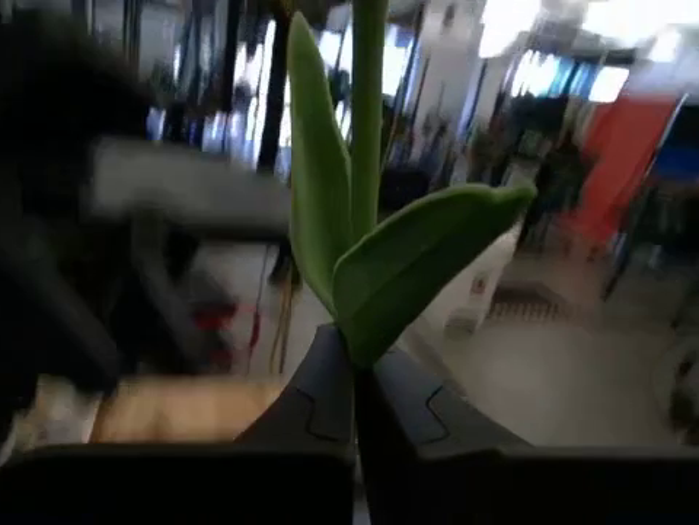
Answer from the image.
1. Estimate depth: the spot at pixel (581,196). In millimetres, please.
Estimated at 4501 mm.
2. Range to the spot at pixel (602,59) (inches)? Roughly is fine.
The depth is 162 in.
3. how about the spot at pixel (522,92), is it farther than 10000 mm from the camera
no
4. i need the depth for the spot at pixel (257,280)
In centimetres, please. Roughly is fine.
Looks like 288 cm.
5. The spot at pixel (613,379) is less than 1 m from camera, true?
no
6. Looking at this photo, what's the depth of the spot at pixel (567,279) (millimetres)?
Roughly 4109 mm from the viewpoint.
